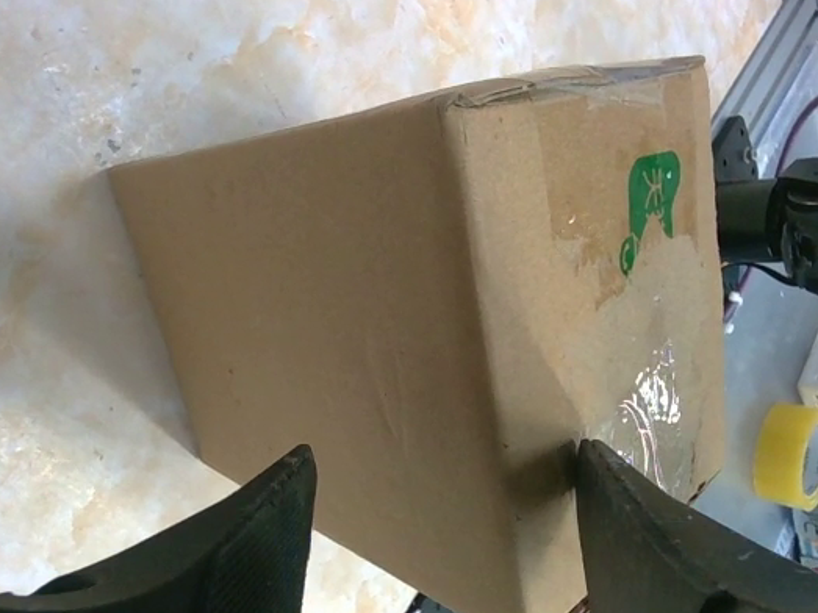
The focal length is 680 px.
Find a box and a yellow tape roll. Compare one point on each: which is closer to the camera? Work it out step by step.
Box: pixel (429, 261), depth ≈ 12.5 cm
Yellow tape roll: pixel (798, 433), depth ≈ 67.1 cm
Depths: 12.5 < 67.1
Answer: box
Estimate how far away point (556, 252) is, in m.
0.133
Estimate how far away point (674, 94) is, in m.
0.156
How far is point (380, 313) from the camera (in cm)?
14.2
